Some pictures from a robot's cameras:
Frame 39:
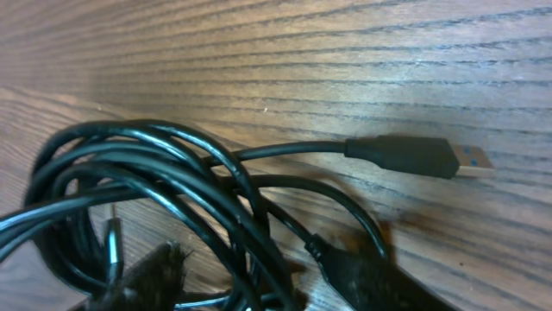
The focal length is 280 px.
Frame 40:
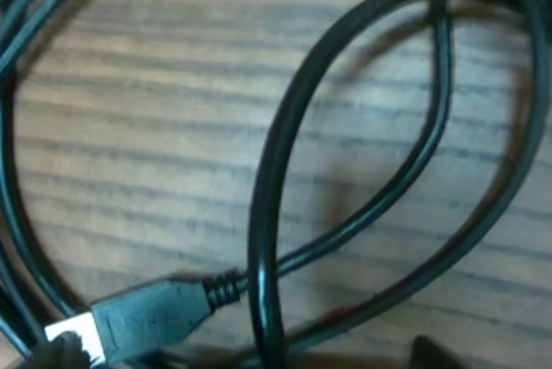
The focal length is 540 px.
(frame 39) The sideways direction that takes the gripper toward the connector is right.
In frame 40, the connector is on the left.
